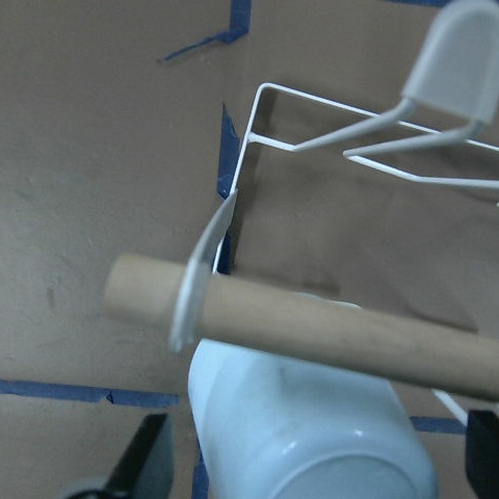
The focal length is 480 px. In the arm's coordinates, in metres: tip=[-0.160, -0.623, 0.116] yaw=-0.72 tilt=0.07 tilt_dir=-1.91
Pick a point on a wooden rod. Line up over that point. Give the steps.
Wooden rod: pixel (247, 314)
Spot straight below the gripper: (296, 319)
Gap right in the image ≈ -0.019 m
Gap up in the image ≈ 0.058 m
Image right, in the arm's axes = (cos(yaw), sin(yaw)) = (cos(-0.72), sin(-0.72)) = (0.752, -0.659)
Image up, in the arm's axes = (-sin(yaw), cos(yaw)) = (0.659, 0.752)
Move = gap right × image right + gap up × image up = -0.019 × (0.752, -0.659) + 0.058 × (0.659, 0.752) = (0.024, 0.056) m
Goal = tip + move = (-0.160, -0.623) + (0.024, 0.056) = (-0.136, -0.567) m
Length of the move = √(0.024² + 0.056²) = 0.061 m
Lined up before moving (within 0.02 m)? 0.061 ≥ 0.02, so no
